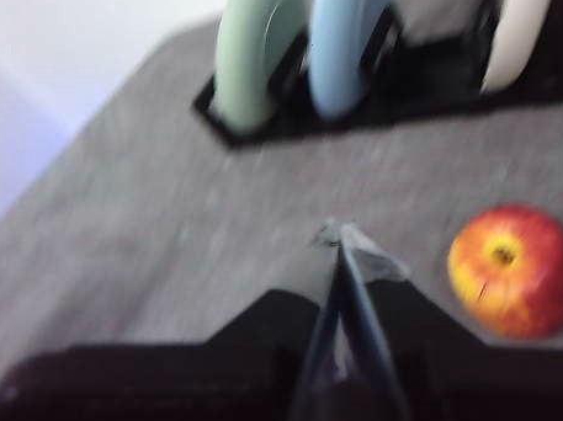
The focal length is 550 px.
remaining stroke from fingertips to the apple: 13.3 cm
left or right from the jaws to the apple: right
the apple offset above or below gripper aim (wrist camera): down by 10.2 cm
